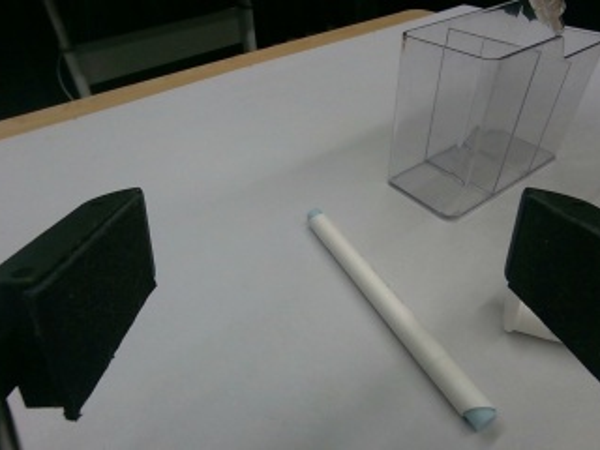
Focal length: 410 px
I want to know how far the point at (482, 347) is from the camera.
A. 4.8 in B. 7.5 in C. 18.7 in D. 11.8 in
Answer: B
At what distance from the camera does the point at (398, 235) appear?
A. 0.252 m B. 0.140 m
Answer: A
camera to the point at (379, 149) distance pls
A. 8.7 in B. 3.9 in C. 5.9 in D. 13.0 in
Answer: D
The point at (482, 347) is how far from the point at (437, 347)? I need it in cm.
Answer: 2.7 cm
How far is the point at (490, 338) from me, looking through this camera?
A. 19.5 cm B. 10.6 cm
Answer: A
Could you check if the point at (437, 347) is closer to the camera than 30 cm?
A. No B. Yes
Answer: B
